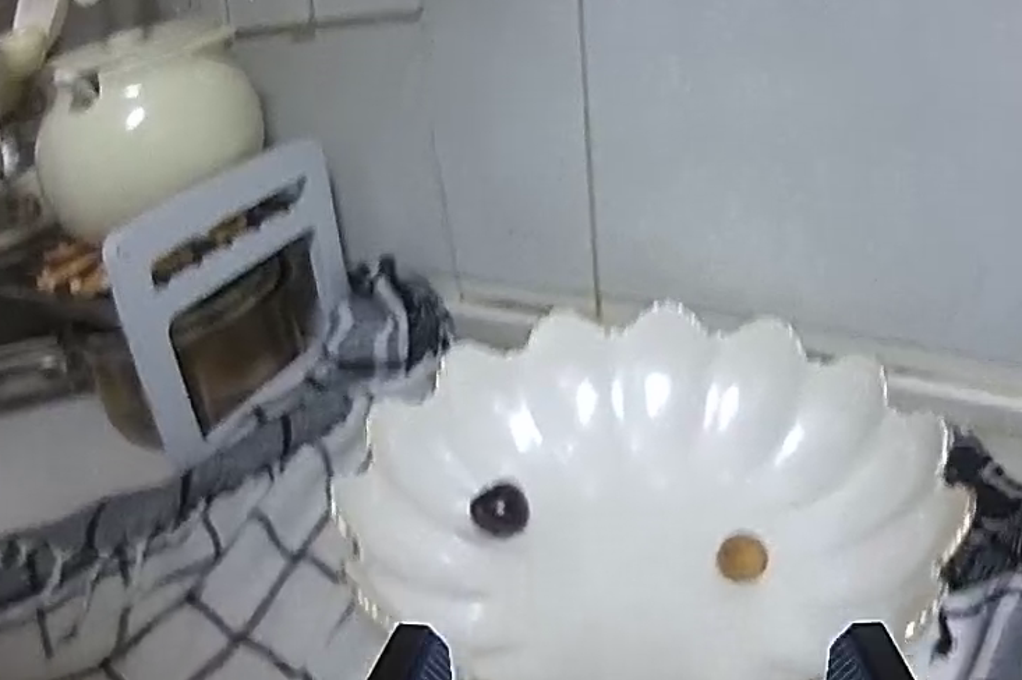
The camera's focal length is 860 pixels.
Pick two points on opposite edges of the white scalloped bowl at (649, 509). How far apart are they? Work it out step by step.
Real size ≈ 27.5 cm
Edge pixels: (333, 517), (971, 517)
Size in pixels = 971 - 333 = 638 px
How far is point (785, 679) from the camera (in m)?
0.34
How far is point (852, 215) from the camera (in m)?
0.45
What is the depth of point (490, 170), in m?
0.52
